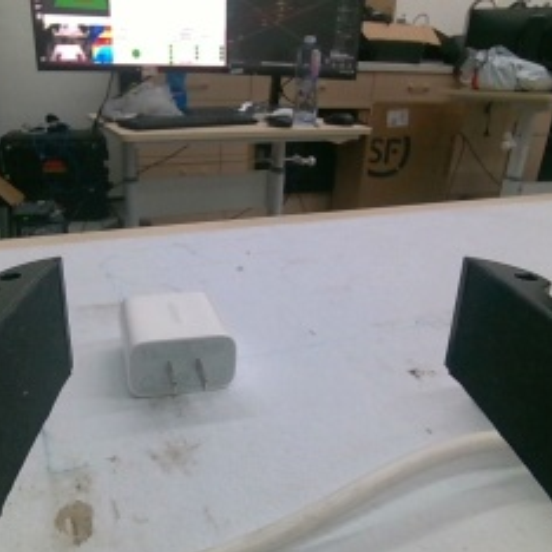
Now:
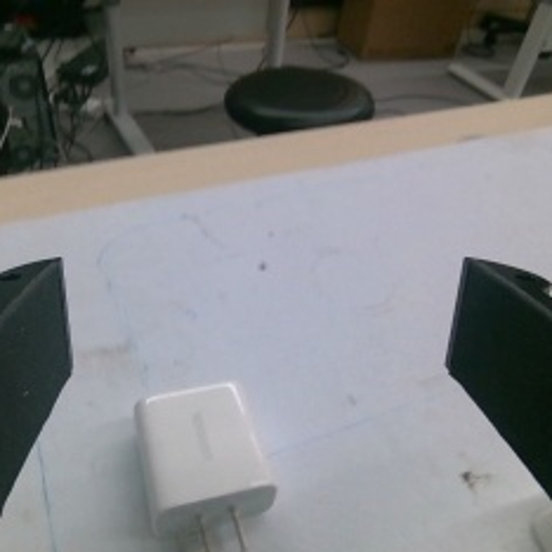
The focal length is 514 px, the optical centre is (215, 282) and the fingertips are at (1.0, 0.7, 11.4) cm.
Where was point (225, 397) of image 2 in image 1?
[195, 298]
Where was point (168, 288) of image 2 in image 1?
[157, 277]
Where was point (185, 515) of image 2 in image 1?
[156, 361]
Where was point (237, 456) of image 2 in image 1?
[202, 324]
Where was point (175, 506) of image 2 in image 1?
[147, 342]
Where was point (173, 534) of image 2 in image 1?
[147, 393]
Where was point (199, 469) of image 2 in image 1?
[170, 328]
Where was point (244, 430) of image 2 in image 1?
[208, 311]
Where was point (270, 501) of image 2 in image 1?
[231, 365]
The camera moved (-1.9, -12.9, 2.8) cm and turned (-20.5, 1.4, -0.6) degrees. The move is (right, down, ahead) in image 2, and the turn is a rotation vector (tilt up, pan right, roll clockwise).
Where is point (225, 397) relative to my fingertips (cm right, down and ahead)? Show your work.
Match in image 1: (195, 298)
Lens distortion: small
Corrected for the turn = (195, 298) rotated by (20.5, -1.4, 0.6) degrees = (182, 107)
Parallax in y = 107 - 397 = -290 px
Pixels from centre = 107 - 282 = -175 px
Depth = (focal length · move down - pixels from centre · move ahead) / parallax = (514 · (-12.9) - (-175) · 2.8) / (-290) = (-6630.6 - (-490)) / (-290) = -6140.6 / (-290) = 21.2 cm
Right of the camera = (x - centre x) · depth / focal length = (225 - 215) · 21.2 / 514 = 0.4 cm
Down from the camera = (y - centre y) · depth / focal length = (397 - 282) · 21.2 / 514 = 4.7 cm
Offset = (right, down, depth) - fingertips = (0.4, 4.7, 21.2) - (1.0, 0.7, 11.4) = (-0.6, 4.0, 9.8) cm
Is that point where the fingertips would close? no
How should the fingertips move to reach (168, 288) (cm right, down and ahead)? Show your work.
Match in image 1: (157, 277)
Lens distortion: small
Corrected for the turn = (157, 277) rotated by (20.5, -1.4, 0.6) degrees = (141, 83)
Parallax in y = 83 - 288 = -205 px
Pixels from centre = 83 - 282 = -199 px
Depth = (focal length · move down - pixels from centre · move ahead) / parallax = (514 · (-12.9) - (-199) · 2.8) / (-205) = (-6630.6 - (-557.2)) / (-205) = -6073.4 / (-205) = 29.6 cm
Right of the camera = (x - centre x) · depth / focal length = (168 - 215) · 29.6 / 514 = -2.7 cm
Down from the camera = (y - centre y) · depth / focal length = (288 - 282) · 29.6 / 514 = 0.3 cm
Offset = (right, down, depth) - fingertips = (-2.7, 0.3, 29.6) - (1.0, 0.7, 11.4) = (-3.7, -0.4, 18.2) cm
Is that point where the fingertips would close? no
